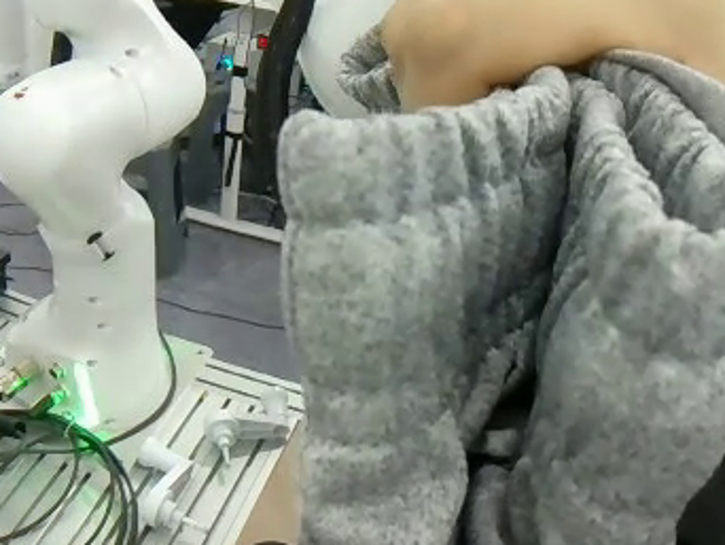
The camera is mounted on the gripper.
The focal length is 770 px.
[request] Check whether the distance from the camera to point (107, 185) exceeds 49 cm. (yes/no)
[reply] yes
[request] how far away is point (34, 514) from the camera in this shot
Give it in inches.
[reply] Estimated at 27.1 in.
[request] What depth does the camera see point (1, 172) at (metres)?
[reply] Somewhere near 0.603 m.
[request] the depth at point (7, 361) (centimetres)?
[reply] Roughly 78.7 cm from the viewpoint.
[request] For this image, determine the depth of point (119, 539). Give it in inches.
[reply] Roughly 26.8 in from the viewpoint.
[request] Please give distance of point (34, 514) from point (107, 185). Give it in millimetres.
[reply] ~328 mm
